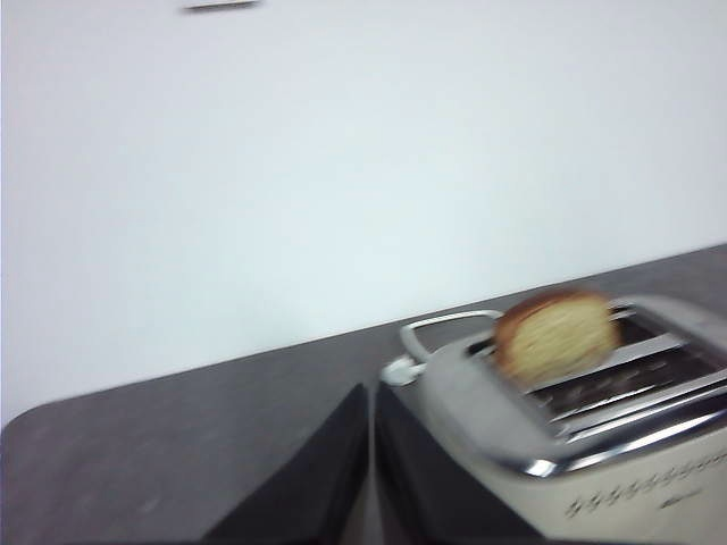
Could you tell me how long the bread is in the real world? Measure in mm. Reply in plain English.
I'd guess 94 millimeters.
I'm curious how wide the bread is. Measure in mm. Reply in plain English.
Probably around 64 millimeters.
depth from camera for the toaster
Measure in mm. Reply in plain English.
The camera is 307 millimeters from the toaster.
Q: distance between the bread at pixel (559, 334) and the toaster at pixel (609, 451)? Measure in mm. Reply in plain English.
Approximately 104 millimeters.
Guess how far the bread is from the lens. Measure in mm. Reply in plain English.
Roughly 392 millimeters from the viewpoint.
